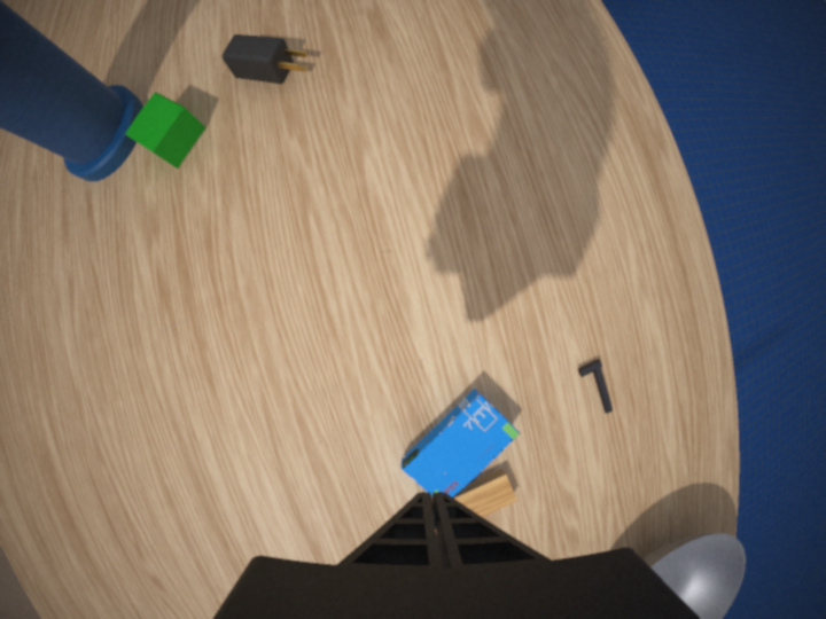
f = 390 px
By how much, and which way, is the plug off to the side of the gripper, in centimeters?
left by 11.4 centimetres
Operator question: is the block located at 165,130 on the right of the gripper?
no
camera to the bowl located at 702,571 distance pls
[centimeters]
24.4 centimetres
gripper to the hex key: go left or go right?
right
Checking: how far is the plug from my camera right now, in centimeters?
22.6 centimetres
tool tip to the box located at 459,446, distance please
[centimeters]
10.1 centimetres
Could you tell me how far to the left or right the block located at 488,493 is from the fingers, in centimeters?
right by 4.5 centimetres
